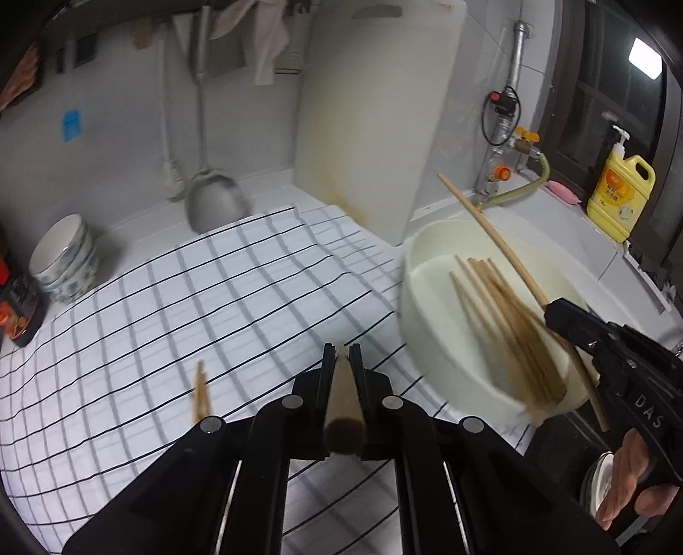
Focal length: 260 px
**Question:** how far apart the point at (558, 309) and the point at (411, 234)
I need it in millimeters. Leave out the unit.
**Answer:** 326

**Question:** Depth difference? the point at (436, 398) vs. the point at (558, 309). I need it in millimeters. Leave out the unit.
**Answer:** 120

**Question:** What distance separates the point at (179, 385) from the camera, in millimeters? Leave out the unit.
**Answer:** 211

